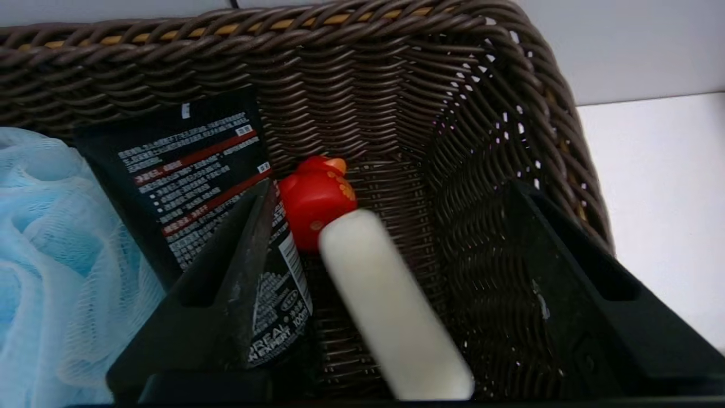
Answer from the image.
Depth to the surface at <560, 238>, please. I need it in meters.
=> I'd say 0.087 m.
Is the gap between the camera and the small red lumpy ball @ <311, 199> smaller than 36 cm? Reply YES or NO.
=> YES
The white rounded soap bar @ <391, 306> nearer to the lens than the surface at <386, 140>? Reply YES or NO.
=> YES
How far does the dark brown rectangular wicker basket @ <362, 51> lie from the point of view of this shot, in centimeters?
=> It's about 15.4 cm away.
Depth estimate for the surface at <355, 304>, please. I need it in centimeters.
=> It's about 17.2 cm away.
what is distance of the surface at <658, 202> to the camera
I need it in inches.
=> Close to 8.9 in.
